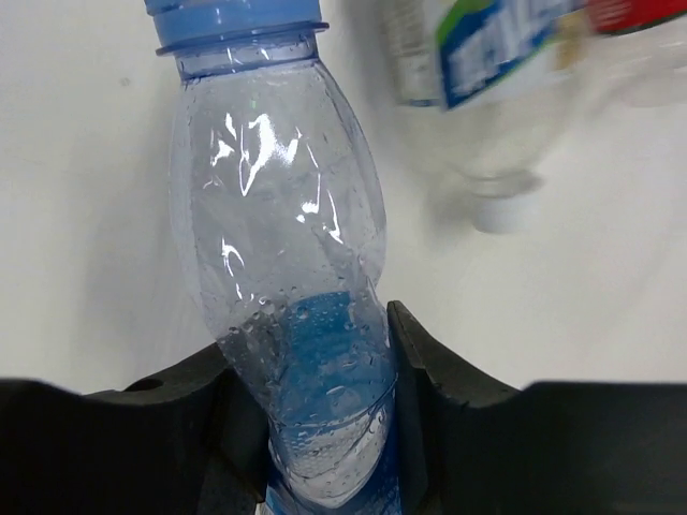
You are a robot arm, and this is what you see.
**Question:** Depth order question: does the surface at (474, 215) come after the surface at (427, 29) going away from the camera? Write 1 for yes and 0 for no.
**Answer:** 1

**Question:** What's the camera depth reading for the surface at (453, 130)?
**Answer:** Depth: 14.7 cm.

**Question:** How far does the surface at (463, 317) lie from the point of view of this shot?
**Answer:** Somewhere near 24.4 cm.

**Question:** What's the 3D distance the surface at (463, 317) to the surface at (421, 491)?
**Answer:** ~17.7 cm

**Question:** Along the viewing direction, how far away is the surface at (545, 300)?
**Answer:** That's 25.6 cm.

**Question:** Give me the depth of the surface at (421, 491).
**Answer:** 7.4 cm.

